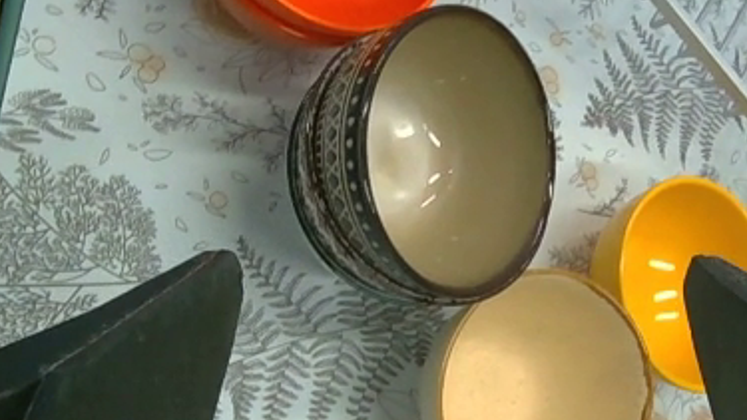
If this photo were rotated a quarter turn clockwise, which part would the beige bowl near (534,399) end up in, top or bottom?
Bottom

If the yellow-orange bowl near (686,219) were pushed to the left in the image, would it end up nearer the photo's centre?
Yes

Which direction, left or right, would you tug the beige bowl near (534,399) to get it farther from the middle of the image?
Right

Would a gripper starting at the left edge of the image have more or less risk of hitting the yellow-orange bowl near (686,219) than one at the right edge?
Less

